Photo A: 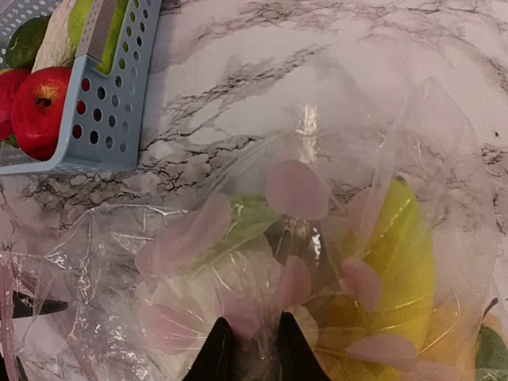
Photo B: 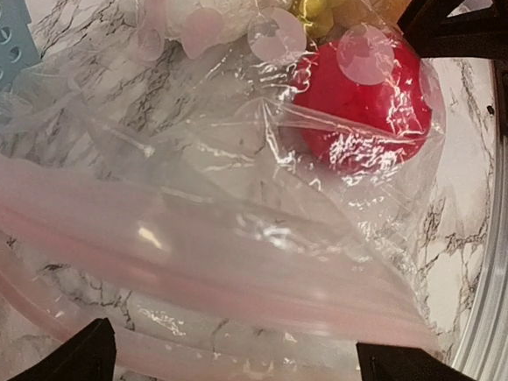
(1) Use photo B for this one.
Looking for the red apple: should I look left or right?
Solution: Right.
